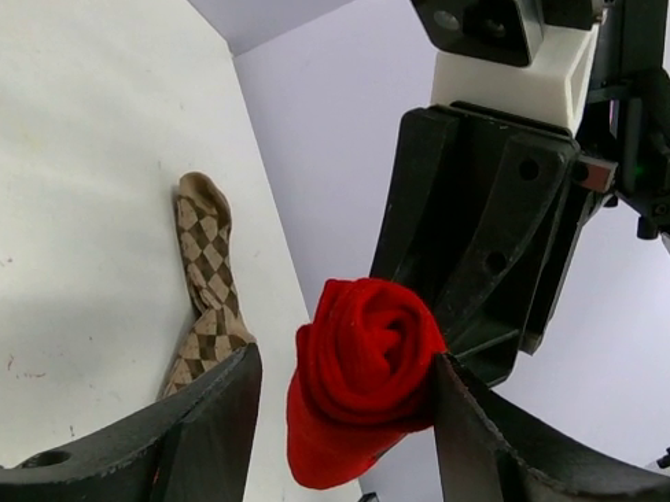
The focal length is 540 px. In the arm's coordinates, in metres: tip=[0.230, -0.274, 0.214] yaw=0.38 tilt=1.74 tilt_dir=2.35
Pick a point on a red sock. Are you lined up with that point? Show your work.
Red sock: pixel (370, 344)
Spot straight below the gripper: left of the image
Gap right in the image ≈ -0.008 m, ignoring height (the point only appears right of the landing spot because of the viewpoint)
Gap up in the image ≈ -0.011 m
Image right, in the arm's axes = (cos(yaw), sin(yaw)) = (cos(0.38), sin(0.38)) = (0.929, 0.371)
Image up, in the arm's axes = (-sin(yaw), cos(yaw)) = (-0.371, 0.929)
Move = gap right × image right + gap up × image up = -0.008 × (0.929, 0.371) + (-0.011) × (-0.371, 0.929) = (-0.003, -0.013) m
Target = tip + move = (0.230, -0.274) + (-0.003, -0.013) = (0.227, -0.287) m
Length of the move = √((-0.003)² + (-0.013)²) = 0.013 m
Lined up (within 0.02 m)? 0.013 < 0.02, so yes
